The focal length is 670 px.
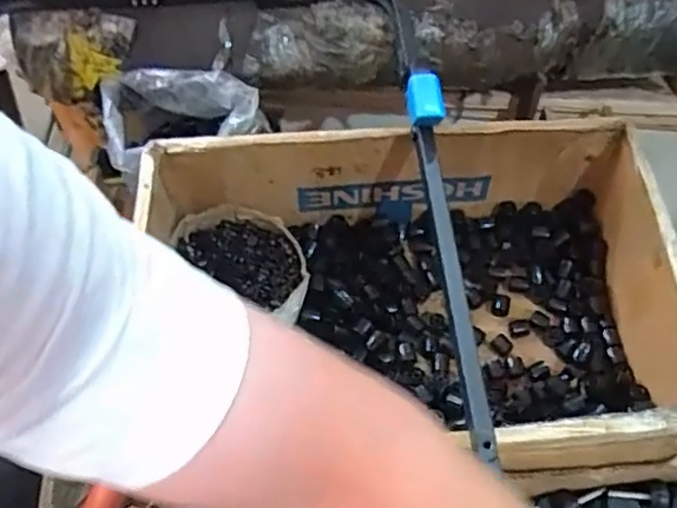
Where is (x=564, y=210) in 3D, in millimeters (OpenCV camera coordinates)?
(278, -54, 806)

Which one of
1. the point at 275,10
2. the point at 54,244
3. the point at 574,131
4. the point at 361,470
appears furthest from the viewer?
the point at 275,10

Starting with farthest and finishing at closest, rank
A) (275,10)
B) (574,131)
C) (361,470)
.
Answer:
(275,10) → (574,131) → (361,470)

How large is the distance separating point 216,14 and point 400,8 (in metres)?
0.213

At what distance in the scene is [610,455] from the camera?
0.549 meters

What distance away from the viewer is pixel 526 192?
78.9 cm

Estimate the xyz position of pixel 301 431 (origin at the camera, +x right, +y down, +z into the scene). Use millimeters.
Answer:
(-17, 83, 310)

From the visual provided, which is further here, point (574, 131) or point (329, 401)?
point (574, 131)

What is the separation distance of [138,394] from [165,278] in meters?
0.048

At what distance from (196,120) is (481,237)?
390mm

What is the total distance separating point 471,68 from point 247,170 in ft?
0.979

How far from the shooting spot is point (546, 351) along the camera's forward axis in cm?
74.7

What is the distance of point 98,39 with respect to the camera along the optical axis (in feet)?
2.657

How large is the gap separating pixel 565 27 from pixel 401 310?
1.301 ft

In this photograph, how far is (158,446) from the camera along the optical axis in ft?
0.867

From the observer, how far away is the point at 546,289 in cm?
77.8

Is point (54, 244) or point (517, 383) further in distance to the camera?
point (517, 383)

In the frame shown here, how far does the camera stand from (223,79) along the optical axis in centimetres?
78.9

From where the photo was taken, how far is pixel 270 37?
811 millimetres

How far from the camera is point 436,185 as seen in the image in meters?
0.623

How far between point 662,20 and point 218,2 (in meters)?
0.538

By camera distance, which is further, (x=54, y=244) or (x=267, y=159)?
(x=267, y=159)

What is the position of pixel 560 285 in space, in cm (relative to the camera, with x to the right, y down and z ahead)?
(26.4, 3.8, 77.4)
